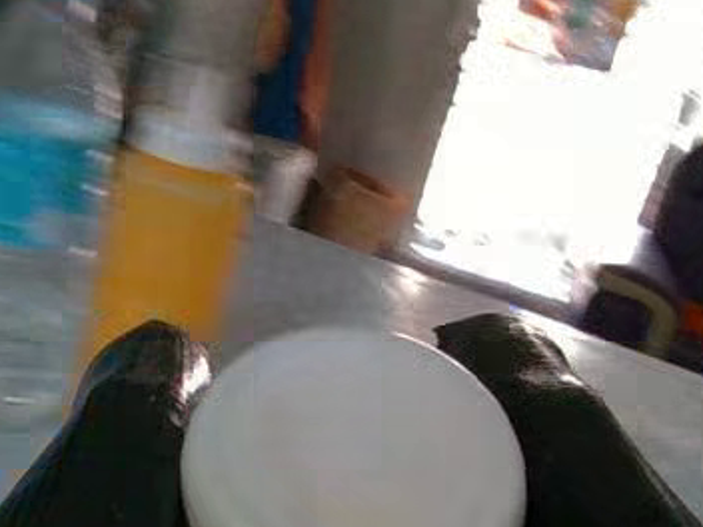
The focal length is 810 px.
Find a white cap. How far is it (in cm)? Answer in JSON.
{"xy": [354, 468], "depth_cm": 6.4}
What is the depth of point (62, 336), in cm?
34.9
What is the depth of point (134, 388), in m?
0.073
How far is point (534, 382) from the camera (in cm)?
7.4
